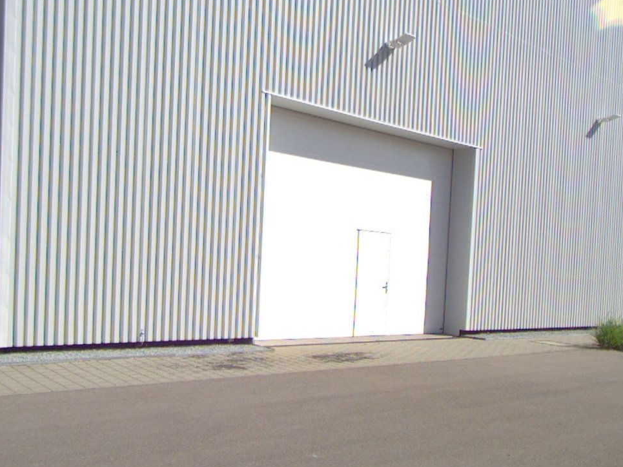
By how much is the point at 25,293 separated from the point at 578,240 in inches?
639

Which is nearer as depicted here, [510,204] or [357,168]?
[357,168]

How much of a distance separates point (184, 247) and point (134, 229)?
0.98m

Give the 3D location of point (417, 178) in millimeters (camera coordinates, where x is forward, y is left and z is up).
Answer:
(15628, -2461, 1220)

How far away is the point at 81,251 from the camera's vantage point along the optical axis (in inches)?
360

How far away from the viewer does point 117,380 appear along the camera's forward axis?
23.8 feet

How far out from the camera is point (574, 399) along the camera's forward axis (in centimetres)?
862

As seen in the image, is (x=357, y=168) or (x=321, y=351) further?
(x=357, y=168)

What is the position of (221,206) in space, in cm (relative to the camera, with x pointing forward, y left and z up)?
(1089, 157, 44)

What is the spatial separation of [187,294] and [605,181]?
50.1 feet

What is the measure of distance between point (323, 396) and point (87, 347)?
3.84 m

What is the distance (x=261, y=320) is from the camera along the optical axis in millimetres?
12369

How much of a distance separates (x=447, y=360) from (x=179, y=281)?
466 cm

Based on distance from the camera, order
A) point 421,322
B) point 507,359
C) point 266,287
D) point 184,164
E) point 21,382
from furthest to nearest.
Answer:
point 421,322 → point 266,287 → point 507,359 → point 184,164 → point 21,382

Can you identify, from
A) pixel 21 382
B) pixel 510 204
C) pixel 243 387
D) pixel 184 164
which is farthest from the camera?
pixel 510 204

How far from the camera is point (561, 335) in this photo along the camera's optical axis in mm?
16482

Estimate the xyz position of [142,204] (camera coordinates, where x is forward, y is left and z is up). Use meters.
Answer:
(9.85, 2.66, 0.45)

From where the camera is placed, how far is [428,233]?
15918 mm

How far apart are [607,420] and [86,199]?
737 centimetres

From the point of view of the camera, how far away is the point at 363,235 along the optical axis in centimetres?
1435

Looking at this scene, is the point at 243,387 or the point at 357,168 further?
the point at 357,168

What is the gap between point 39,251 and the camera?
28.6 ft

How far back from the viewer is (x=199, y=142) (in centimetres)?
1062
